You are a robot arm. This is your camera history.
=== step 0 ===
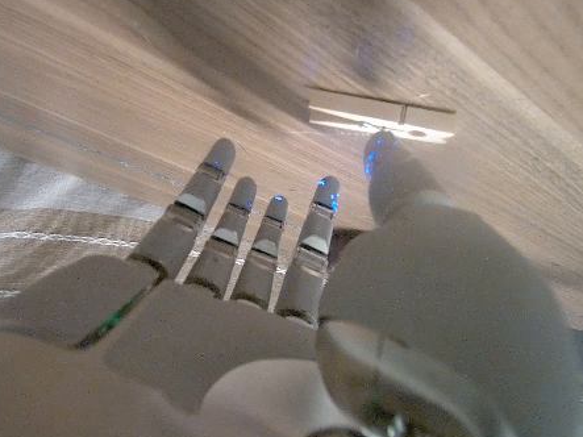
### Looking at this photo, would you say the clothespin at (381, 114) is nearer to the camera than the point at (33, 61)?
yes

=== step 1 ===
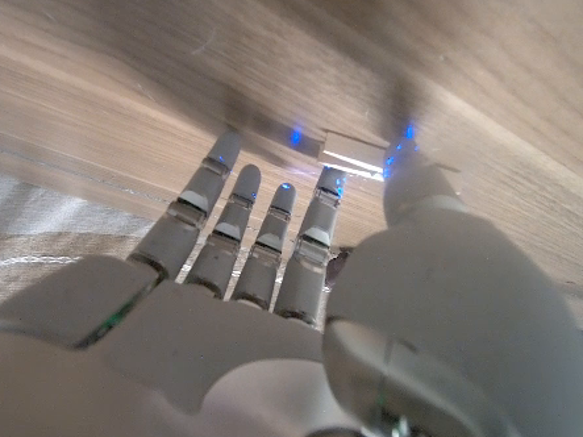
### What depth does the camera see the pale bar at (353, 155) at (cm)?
15.2 centimetres

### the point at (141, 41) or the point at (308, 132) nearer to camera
the point at (141, 41)

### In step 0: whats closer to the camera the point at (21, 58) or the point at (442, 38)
the point at (442, 38)

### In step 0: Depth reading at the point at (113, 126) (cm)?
27.7 centimetres

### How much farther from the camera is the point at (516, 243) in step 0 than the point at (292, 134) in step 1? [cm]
14.0 centimetres

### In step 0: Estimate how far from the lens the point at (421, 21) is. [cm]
11.5 centimetres

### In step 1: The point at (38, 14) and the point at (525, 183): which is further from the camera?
the point at (525, 183)

